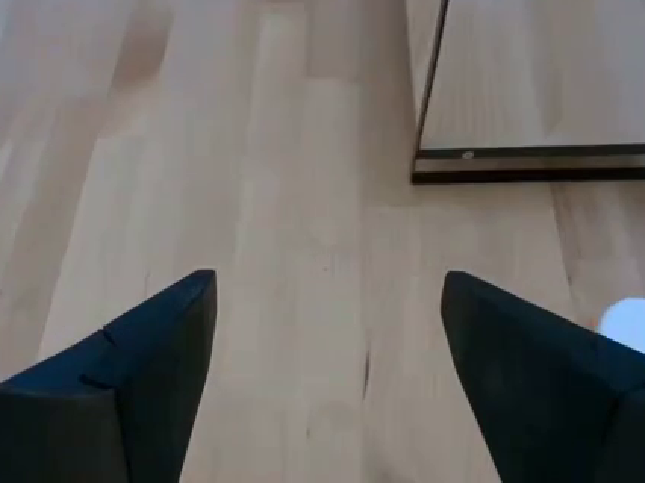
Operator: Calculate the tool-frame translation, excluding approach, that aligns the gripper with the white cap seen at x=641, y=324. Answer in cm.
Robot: Right by 17.7 centimeters and down by 8.6 centimeters.
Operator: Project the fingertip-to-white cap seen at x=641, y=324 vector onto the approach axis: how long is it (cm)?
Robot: Around 12.4 centimeters.
